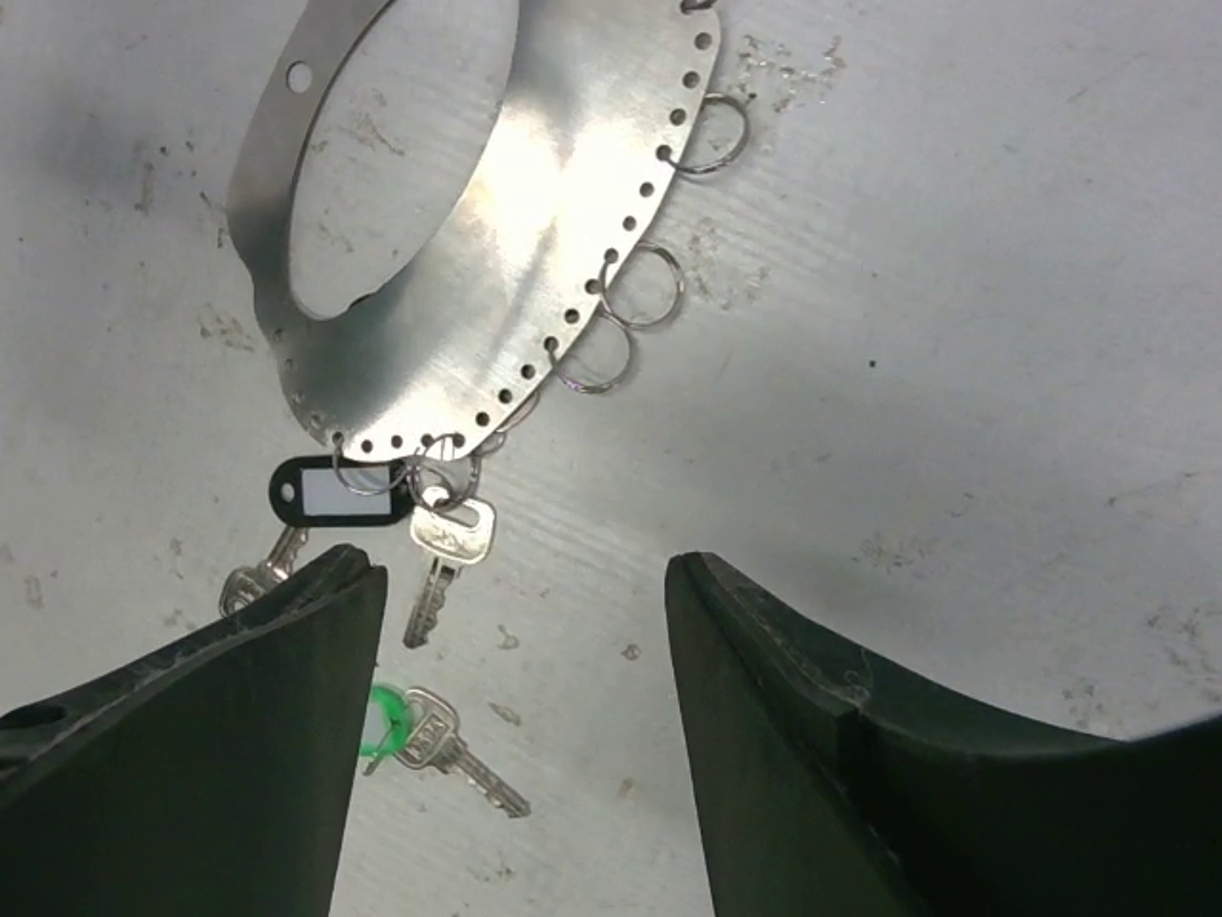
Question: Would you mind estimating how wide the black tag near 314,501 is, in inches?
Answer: 0.8 in.

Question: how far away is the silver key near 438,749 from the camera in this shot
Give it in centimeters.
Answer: 26.1 cm.

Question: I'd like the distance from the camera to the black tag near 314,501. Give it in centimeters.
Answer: 25.8 cm.

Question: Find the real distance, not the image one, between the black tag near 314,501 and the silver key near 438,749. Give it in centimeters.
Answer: 8.7 cm.

